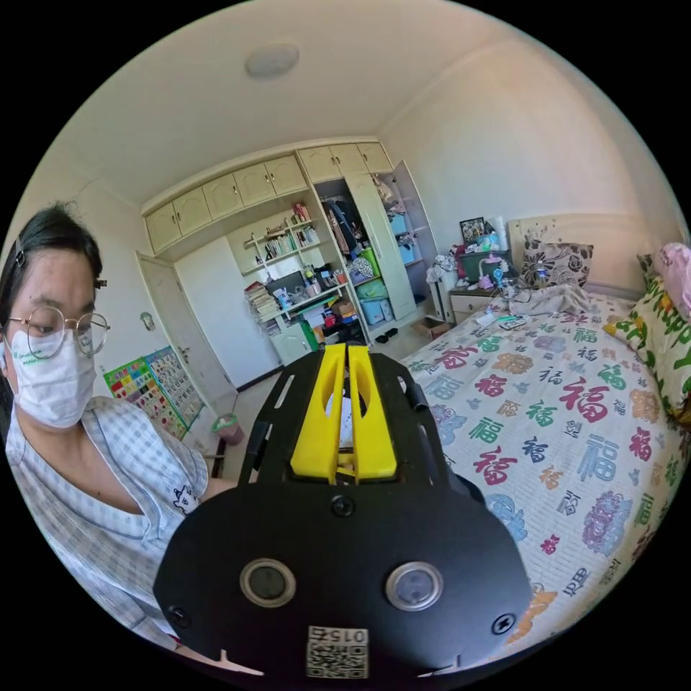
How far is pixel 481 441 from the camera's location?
421mm

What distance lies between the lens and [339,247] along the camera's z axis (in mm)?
2223

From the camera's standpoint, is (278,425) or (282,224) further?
(282,224)

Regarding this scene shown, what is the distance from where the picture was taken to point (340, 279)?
228.1cm

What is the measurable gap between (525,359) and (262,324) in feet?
7.669

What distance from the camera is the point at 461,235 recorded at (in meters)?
1.794

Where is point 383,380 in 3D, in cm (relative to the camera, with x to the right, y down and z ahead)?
(1.8, 1.4, 9.0)

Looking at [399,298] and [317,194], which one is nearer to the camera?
[317,194]

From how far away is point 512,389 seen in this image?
0.514 m

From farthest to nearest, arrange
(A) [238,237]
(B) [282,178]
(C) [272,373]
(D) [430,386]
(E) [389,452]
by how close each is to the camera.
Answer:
(C) [272,373] > (A) [238,237] > (B) [282,178] > (D) [430,386] > (E) [389,452]

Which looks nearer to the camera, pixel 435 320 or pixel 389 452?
pixel 389 452

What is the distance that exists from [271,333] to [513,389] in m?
2.241

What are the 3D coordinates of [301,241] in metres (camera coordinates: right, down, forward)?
(-0.537, -1.387, 2.361)

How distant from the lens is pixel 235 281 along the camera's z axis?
2277 millimetres

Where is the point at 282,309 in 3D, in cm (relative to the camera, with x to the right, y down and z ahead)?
(-67.8, -43.9, 215.8)

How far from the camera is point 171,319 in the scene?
161.2 centimetres

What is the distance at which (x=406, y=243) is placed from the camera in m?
2.444

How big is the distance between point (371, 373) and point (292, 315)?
7.457 ft

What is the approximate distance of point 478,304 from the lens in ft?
4.722

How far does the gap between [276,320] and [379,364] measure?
222.8 cm

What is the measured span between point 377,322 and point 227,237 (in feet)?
7.363

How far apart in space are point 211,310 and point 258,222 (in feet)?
4.224

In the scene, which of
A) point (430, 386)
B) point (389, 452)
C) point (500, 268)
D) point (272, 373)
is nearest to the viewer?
point (389, 452)
